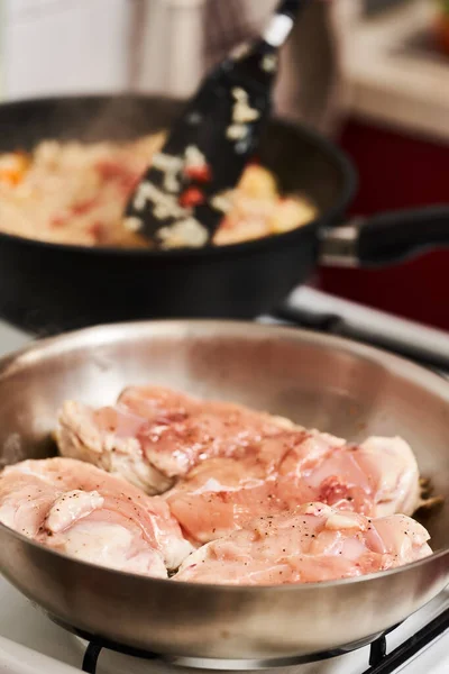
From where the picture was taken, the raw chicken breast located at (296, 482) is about 79.2 centimetres away.
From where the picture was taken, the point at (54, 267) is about 96.1 centimetres away.
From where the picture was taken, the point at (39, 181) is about 114.2 centimetres away.
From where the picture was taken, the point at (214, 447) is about 82.3 centimetres away.
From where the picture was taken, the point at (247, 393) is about 91.0 centimetres away.
